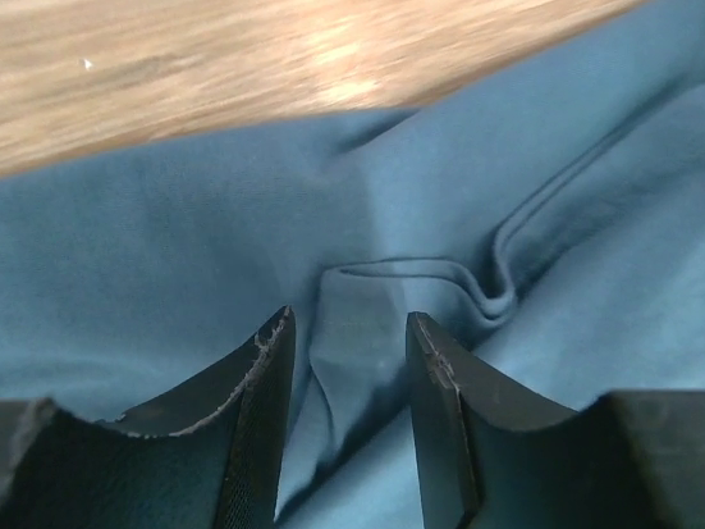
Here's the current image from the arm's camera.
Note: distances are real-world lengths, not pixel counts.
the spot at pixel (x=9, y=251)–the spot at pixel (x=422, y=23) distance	0.133 metres
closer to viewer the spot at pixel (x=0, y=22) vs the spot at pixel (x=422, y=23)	the spot at pixel (x=0, y=22)
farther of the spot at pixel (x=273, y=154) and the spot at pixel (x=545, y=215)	the spot at pixel (x=545, y=215)
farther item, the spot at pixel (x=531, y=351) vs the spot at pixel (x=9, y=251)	the spot at pixel (x=531, y=351)
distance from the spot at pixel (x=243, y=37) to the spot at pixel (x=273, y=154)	0.033 metres
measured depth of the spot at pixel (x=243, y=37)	0.138 metres
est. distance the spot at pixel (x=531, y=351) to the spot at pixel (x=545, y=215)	0.047 metres
